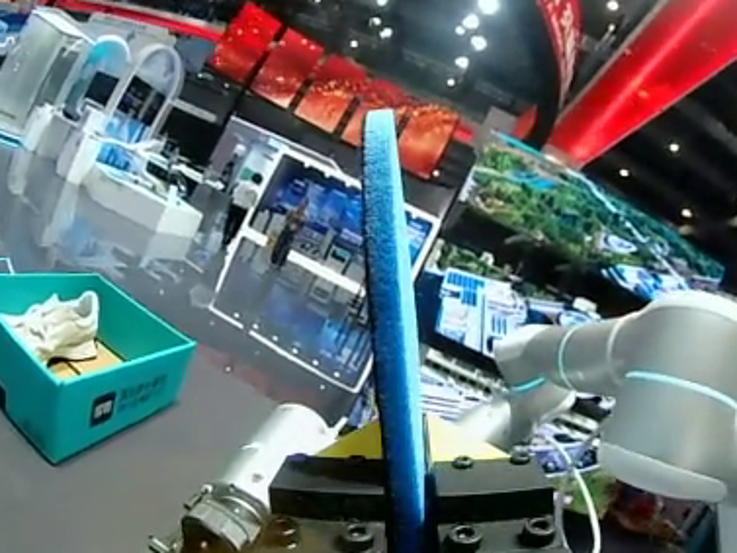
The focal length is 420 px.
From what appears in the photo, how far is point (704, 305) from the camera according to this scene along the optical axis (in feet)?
0.824

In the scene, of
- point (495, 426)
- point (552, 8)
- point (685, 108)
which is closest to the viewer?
point (495, 426)

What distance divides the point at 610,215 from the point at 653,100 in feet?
8.664

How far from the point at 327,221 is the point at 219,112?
261.0cm

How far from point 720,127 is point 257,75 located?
23.454ft

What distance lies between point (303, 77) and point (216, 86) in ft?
4.877

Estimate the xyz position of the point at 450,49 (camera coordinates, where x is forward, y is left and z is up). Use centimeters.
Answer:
(539.0, -111.9, 336.1)

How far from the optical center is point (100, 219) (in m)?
4.070

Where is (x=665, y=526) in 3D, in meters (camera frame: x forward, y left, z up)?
(2.243, -2.298, -2.092)

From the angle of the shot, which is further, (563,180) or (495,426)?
(563,180)

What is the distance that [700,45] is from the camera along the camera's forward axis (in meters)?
2.416

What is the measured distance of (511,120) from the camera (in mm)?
5929

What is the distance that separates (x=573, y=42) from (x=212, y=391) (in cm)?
527.2

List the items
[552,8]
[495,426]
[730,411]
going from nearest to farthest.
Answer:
[730,411] < [495,426] < [552,8]

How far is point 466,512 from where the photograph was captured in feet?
0.237

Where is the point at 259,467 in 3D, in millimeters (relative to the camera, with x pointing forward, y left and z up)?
(449, 138, -228)

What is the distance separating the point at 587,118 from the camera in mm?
4670

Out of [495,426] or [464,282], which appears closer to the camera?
[495,426]

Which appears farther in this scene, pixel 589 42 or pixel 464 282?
pixel 589 42

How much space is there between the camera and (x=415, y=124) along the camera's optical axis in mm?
6117

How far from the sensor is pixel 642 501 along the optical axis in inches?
98.79

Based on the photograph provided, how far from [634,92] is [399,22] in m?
3.549

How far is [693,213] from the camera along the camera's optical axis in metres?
5.530
